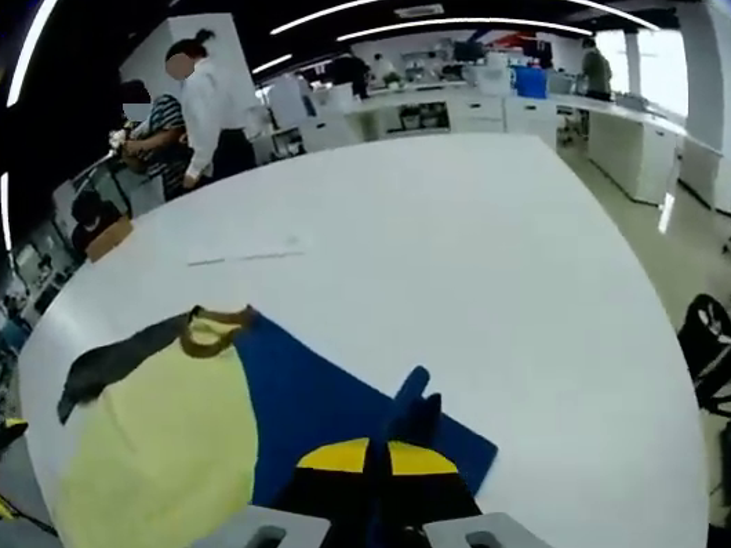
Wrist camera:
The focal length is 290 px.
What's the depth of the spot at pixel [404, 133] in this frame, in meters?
4.0
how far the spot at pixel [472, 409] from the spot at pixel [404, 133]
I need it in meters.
4.5
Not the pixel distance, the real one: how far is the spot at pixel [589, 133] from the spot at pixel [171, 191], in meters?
3.6
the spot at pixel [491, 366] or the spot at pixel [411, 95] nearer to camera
spot at pixel [491, 366]
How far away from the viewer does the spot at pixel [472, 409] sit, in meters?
0.2
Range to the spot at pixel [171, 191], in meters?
1.3
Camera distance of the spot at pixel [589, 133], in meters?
2.1
